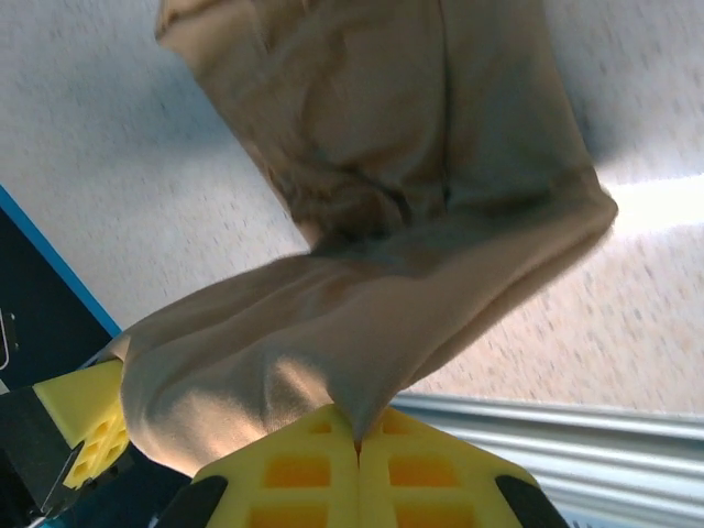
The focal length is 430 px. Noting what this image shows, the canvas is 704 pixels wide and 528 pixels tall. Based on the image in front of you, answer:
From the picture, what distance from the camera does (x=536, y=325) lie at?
27.2 centimetres

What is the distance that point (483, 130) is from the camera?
200 millimetres

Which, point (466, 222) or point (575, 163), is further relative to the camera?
point (466, 222)

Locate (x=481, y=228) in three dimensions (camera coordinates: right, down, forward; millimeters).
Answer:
(61, -19, 206)

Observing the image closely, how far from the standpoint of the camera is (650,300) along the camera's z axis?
0.227 meters

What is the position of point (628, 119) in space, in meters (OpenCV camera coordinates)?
(0.120, -0.065, 0.186)

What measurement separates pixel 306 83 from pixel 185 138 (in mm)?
139

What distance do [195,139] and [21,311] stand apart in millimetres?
515

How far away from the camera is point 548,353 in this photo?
28.1 cm

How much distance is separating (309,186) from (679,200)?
0.649ft

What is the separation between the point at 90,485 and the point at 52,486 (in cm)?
4.5

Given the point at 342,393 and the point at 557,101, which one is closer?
the point at 342,393

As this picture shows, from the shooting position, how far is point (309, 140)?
26.2cm

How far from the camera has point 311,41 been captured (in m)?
0.221

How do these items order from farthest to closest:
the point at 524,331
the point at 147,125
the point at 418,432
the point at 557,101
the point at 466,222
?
the point at 147,125
the point at 524,331
the point at 466,222
the point at 557,101
the point at 418,432

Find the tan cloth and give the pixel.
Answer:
[363, 330]

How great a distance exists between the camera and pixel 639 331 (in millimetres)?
240

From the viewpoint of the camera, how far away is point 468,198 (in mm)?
215
